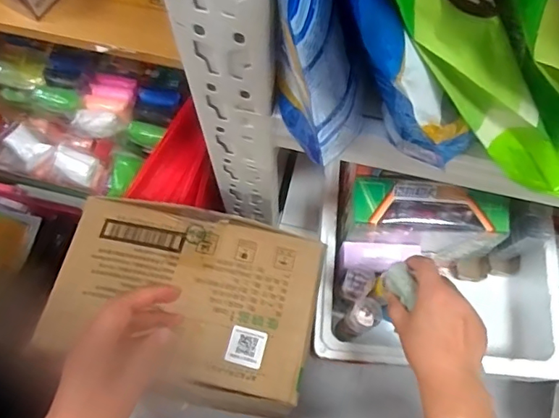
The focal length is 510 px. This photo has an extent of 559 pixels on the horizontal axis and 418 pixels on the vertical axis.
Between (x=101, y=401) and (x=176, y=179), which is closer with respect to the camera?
(x=101, y=401)

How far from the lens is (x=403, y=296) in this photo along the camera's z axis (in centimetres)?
52.0

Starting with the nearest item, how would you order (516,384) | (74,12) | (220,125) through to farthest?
(220,125)
(74,12)
(516,384)

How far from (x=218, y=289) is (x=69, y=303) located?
6.47 inches

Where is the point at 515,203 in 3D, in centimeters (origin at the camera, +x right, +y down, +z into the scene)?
(30.7, -0.7, 66.4)

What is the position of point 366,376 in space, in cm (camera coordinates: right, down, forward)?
(14.7, 28.6, 87.0)

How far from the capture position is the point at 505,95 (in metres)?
0.333

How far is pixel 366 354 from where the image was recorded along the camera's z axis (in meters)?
0.641

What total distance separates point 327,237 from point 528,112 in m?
0.375

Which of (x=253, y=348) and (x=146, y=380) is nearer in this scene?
(x=146, y=380)

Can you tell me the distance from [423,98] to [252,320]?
0.321 metres

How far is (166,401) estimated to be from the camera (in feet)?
2.824

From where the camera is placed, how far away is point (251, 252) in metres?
0.586

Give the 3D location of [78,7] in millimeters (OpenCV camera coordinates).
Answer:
(-221, -222, 561)

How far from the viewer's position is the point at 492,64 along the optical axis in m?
0.329

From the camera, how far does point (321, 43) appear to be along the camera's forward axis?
0.296 meters

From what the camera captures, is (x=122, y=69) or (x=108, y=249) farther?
(x=122, y=69)

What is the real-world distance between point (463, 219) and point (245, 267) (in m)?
0.268

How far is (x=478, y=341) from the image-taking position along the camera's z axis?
1.560 feet

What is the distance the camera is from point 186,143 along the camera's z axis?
0.664 meters

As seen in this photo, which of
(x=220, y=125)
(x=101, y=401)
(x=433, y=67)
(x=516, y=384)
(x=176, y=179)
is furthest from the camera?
(x=516, y=384)

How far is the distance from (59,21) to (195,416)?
0.646 meters

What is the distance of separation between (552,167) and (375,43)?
21.3 centimetres
